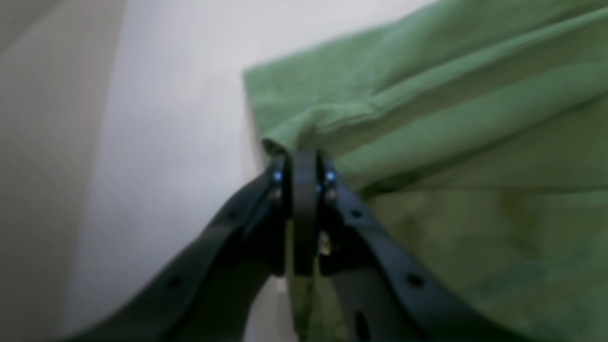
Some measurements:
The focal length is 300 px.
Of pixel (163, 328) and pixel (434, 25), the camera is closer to pixel (163, 328).
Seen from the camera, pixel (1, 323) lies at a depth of twenty-five centimetres.
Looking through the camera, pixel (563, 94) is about seventeen centimetres away.
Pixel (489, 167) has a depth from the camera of seventeen centimetres.
